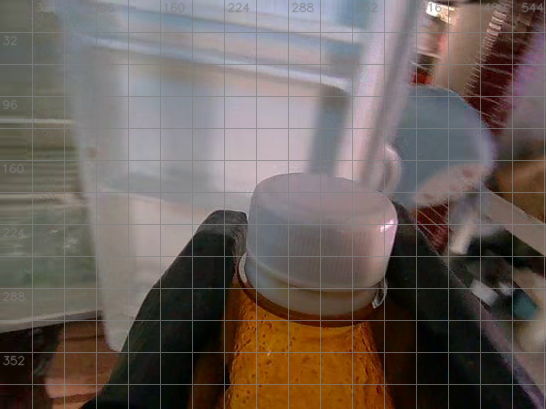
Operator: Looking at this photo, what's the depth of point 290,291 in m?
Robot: 0.063 m
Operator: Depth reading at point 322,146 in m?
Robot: 0.424 m
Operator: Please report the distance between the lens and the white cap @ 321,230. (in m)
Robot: 0.059 m
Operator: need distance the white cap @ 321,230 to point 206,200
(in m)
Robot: 0.413 m
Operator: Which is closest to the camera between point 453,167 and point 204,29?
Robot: point 204,29
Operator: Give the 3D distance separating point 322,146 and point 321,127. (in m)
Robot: 0.024 m
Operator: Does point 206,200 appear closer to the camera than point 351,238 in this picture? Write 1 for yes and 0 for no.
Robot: 0
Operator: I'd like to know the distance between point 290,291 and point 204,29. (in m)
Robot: 0.371 m
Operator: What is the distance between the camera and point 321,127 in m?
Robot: 0.414 m
